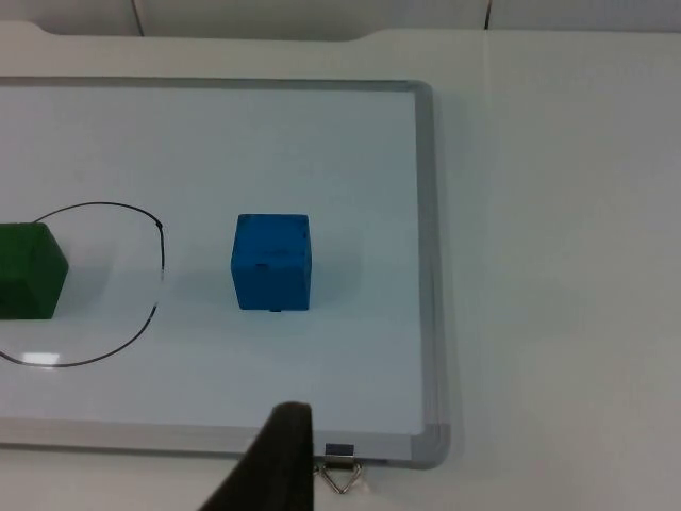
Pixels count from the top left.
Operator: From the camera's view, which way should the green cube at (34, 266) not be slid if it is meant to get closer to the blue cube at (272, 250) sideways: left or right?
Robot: left
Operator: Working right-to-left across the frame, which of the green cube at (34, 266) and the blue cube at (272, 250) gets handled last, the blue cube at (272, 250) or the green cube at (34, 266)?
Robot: the green cube
